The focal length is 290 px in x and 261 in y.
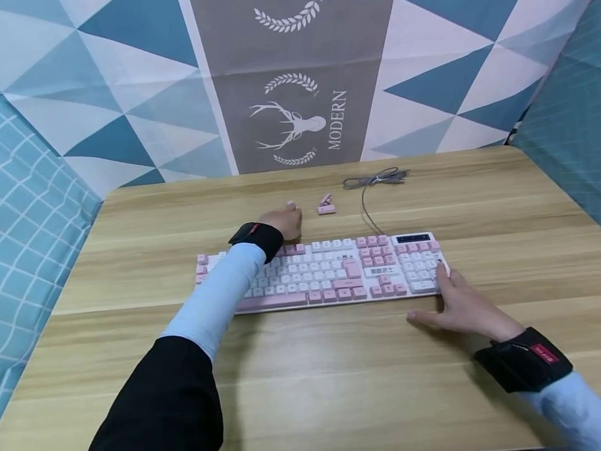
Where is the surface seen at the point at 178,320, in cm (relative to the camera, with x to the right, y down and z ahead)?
(-13.1, 11.4, 30.3)

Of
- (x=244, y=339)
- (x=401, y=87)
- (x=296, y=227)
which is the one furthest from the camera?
(x=401, y=87)

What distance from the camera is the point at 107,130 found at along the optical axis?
22.52 inches

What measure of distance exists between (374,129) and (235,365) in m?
0.57

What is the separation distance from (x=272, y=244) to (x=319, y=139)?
0.34 m

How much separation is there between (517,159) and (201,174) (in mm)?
738

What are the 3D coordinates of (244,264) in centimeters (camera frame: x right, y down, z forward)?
(-7.3, 5.6, 37.2)

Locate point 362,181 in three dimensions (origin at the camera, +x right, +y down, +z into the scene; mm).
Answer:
(138, -109, 661)

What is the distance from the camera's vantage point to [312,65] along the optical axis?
506 mm

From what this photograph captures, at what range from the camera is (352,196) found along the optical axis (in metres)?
0.64

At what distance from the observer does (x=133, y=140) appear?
1.969ft

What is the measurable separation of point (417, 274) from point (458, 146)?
1.390 ft

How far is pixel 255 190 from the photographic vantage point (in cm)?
67.5

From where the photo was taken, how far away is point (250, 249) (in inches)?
15.67

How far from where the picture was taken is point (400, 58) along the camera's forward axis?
516 millimetres

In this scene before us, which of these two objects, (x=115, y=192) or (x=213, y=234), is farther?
(x=115, y=192)

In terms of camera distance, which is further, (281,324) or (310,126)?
(310,126)

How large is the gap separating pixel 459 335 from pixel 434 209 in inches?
10.25

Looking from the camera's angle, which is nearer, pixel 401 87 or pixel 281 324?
pixel 281 324

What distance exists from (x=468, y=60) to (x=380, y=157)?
254 mm

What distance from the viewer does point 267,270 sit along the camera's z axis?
50.0 centimetres

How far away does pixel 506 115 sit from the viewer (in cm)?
65.8

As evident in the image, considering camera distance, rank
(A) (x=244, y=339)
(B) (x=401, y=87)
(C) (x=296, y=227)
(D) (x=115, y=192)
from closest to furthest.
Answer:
1. (A) (x=244, y=339)
2. (C) (x=296, y=227)
3. (B) (x=401, y=87)
4. (D) (x=115, y=192)
